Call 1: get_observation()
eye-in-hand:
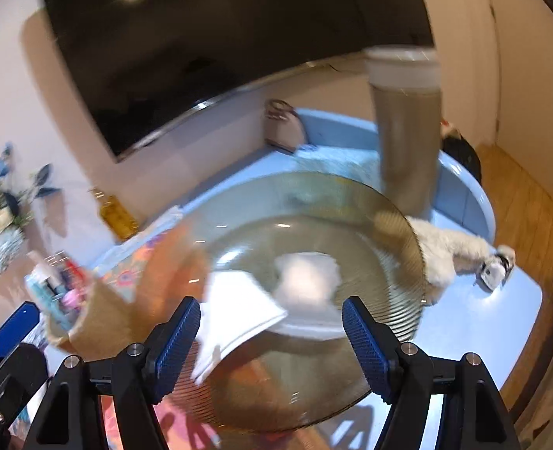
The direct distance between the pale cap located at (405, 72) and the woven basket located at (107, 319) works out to 12.9 in.
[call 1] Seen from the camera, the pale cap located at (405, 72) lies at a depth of 5.6 in.
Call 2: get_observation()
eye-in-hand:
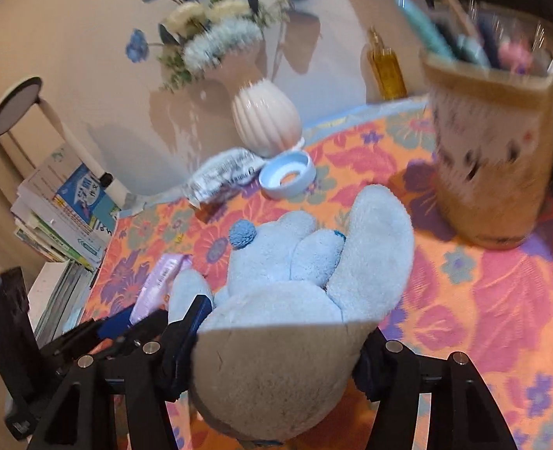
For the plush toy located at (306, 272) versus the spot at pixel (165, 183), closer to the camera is the plush toy located at (306, 272).
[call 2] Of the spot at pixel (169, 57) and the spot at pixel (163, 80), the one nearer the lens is the spot at pixel (169, 57).
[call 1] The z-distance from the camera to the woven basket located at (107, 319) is 6.5 in.
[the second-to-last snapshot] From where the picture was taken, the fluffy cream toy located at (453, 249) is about 7.4 in away.
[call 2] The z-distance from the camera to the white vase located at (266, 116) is 11.4 in.
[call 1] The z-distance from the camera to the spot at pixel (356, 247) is 10.5 in.
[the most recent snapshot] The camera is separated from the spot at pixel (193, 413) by 5.2 in.
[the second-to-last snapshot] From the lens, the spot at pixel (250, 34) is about 12.0 in away.
